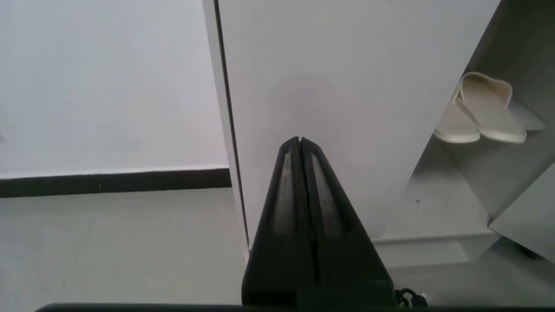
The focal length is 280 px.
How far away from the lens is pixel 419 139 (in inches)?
13.10

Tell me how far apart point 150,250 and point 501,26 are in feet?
2.696

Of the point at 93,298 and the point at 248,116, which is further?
the point at 93,298

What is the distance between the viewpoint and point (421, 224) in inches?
21.23

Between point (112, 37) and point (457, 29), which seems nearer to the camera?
point (457, 29)

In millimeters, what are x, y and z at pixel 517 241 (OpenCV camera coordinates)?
(424, 143, 500)

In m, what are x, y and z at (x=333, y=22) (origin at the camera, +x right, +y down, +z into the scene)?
(0.046, -0.110, 0.228)

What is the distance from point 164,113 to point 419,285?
639mm

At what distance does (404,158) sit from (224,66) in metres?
0.244

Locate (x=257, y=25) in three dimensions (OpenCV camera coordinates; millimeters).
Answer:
(-14, -105, 222)

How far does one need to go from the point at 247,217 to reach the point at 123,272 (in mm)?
379

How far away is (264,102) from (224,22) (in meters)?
0.080

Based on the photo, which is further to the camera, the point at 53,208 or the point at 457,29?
the point at 53,208

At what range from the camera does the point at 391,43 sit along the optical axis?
0.808ft

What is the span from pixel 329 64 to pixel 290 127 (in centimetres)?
7.5

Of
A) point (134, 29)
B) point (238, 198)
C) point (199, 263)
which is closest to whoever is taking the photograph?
point (238, 198)

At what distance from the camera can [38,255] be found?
63.2 cm

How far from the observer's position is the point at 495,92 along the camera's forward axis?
453 mm

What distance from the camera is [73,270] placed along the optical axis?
0.608m

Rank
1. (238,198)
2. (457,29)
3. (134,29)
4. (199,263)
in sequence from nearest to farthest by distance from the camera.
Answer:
(457,29) → (238,198) → (134,29) → (199,263)

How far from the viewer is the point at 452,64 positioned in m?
0.266

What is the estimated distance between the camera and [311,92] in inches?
10.68

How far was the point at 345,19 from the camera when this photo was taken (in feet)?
0.746
